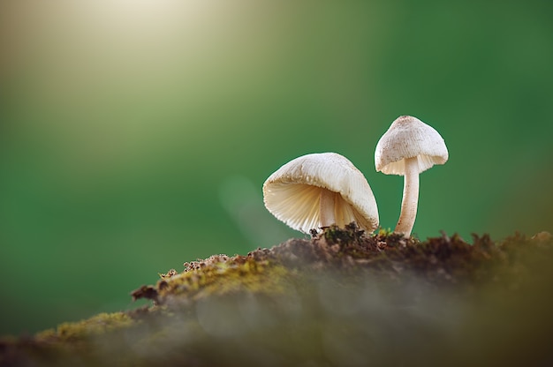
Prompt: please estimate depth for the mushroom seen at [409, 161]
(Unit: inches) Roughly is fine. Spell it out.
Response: seven inches

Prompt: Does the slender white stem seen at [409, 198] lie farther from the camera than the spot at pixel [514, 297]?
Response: yes

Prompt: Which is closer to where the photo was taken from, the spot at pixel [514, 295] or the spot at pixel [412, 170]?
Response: the spot at pixel [514, 295]

